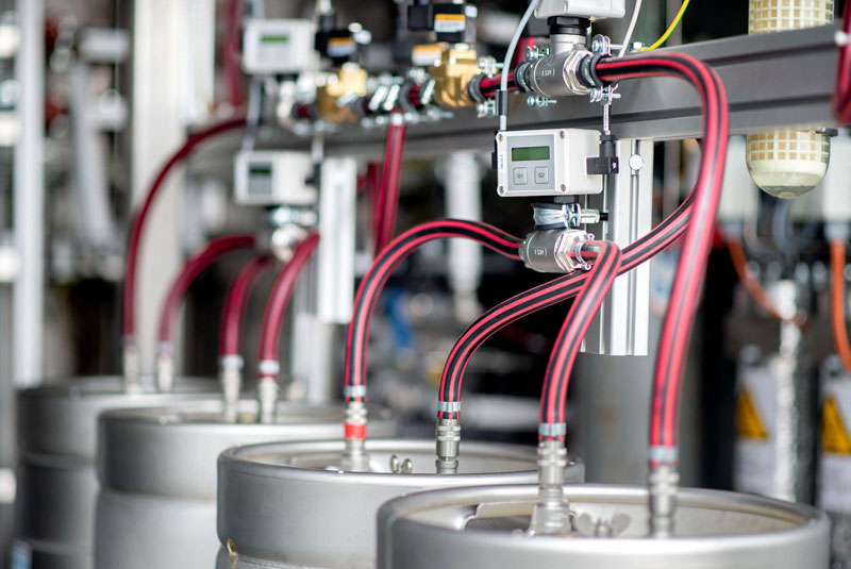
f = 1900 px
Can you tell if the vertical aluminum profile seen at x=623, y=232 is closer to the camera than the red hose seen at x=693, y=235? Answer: No
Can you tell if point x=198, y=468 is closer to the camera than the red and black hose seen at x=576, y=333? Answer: No
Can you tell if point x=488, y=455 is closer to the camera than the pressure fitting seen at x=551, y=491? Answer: No
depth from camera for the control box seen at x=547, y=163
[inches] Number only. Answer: 73
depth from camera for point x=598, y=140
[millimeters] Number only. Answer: 1878
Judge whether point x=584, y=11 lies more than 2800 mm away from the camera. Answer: No
